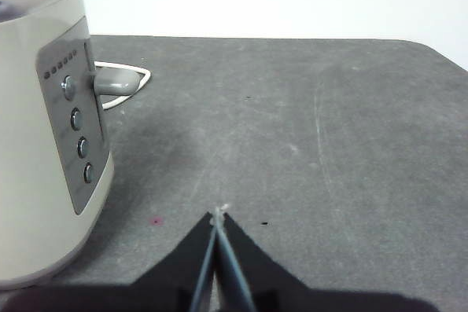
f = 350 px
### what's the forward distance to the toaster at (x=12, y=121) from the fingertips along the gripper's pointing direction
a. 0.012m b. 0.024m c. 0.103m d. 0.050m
d. 0.050m

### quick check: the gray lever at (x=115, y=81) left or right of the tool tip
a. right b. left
b. left

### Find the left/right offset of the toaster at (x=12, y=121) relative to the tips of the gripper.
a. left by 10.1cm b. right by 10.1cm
a. left by 10.1cm

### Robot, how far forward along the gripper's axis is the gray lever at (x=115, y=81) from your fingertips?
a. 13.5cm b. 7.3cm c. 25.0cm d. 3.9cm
a. 13.5cm

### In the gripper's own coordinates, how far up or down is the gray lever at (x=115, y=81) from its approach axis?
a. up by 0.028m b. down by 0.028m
a. up by 0.028m

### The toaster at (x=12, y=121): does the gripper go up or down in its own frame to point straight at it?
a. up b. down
a. up

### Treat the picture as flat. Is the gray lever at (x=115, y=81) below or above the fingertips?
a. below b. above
b. above

